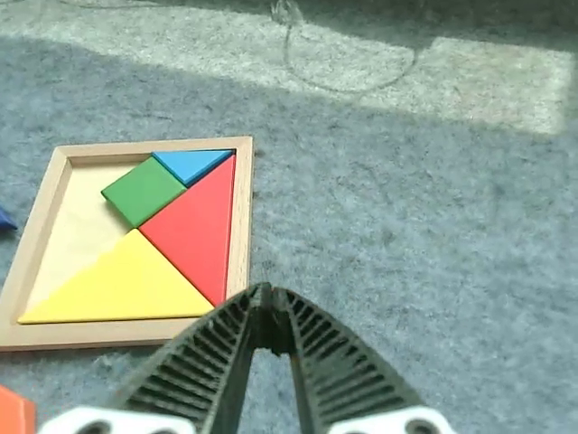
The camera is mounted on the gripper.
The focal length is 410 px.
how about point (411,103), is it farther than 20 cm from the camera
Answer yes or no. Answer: Yes.
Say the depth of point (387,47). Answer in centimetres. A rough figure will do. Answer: 30 cm.
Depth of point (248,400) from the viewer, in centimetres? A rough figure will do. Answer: 18 cm.
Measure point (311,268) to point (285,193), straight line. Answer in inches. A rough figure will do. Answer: 2 in.
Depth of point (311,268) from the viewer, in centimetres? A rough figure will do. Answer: 21 cm.
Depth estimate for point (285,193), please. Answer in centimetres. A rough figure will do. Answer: 23 cm.
